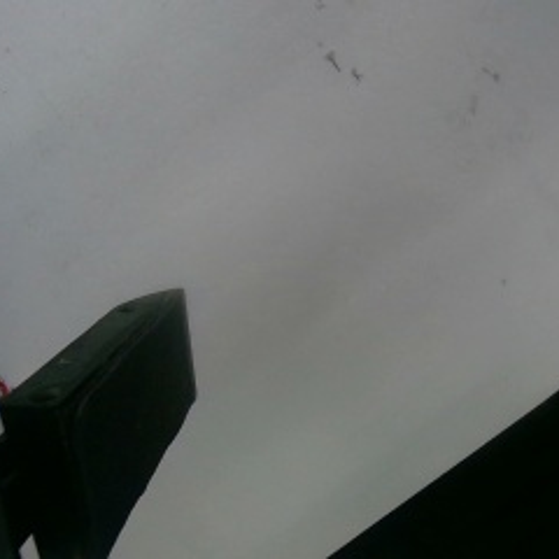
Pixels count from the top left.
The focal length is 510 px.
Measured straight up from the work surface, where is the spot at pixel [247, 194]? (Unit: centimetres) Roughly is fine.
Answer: 0
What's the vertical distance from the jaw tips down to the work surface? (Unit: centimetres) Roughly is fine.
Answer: 9
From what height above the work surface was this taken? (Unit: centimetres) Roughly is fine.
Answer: 20
